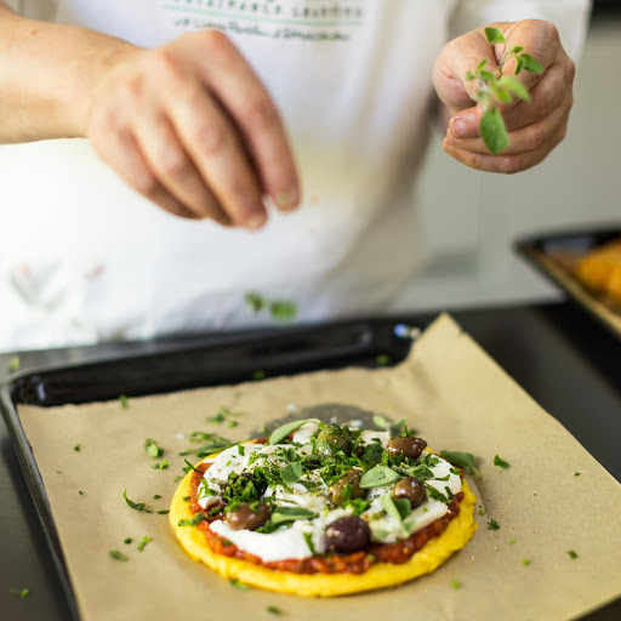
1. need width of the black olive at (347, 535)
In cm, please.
2.0cm
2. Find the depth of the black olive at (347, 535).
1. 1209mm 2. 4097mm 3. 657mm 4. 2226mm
3
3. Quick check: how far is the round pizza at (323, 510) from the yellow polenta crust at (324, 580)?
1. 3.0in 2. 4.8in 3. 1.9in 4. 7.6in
3
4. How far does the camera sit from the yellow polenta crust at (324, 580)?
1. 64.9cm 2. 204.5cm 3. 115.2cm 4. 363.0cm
1
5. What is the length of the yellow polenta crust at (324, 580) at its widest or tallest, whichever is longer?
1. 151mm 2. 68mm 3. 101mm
1
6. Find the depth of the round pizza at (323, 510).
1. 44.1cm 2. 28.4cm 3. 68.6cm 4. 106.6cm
3
